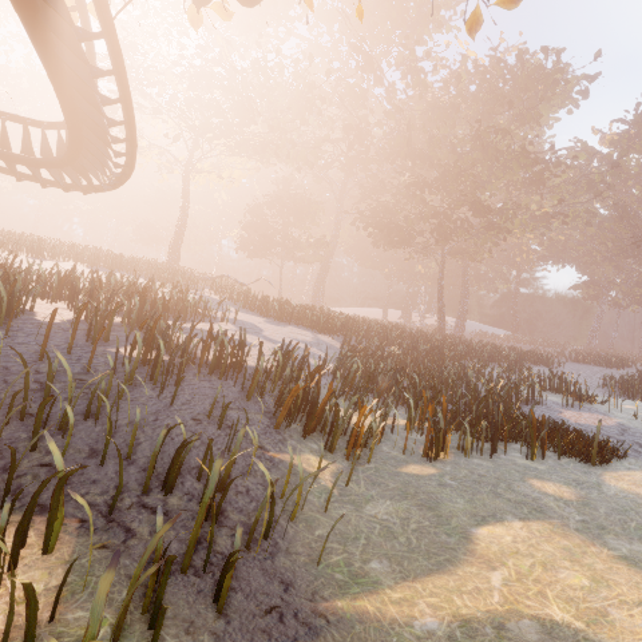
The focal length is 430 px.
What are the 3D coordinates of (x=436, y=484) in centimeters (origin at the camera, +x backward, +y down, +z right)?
(-751, 287, 205)

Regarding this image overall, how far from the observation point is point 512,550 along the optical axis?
5.53m

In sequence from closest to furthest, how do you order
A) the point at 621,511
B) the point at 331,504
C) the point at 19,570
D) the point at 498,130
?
the point at 19,570 → the point at 331,504 → the point at 621,511 → the point at 498,130

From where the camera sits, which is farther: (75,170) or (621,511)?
(75,170)

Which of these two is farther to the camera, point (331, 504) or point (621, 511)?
point (621, 511)

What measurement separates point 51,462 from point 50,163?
12.5 metres

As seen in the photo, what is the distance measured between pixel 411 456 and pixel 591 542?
353cm

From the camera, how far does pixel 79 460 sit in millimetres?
5228

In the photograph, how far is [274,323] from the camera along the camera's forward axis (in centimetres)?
2364

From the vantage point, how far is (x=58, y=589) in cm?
347

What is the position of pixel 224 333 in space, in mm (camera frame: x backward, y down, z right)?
(-10276, 289, -2275)

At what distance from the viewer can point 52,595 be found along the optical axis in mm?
3406

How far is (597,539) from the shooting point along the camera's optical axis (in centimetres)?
597

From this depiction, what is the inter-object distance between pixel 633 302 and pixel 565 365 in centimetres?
2986

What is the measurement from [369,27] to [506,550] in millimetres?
51017

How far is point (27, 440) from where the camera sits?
5.35 meters

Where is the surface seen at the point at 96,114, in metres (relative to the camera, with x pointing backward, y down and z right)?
(-9.20, -4.40, -4.74)

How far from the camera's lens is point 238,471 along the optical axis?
617 cm

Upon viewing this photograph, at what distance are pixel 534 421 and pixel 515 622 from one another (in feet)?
21.0

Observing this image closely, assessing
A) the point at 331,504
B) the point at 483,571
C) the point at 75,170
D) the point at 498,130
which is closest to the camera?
the point at 483,571

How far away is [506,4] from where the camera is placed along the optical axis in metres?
7.67

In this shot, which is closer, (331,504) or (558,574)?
(558,574)

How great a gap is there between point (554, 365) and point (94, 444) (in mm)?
40524
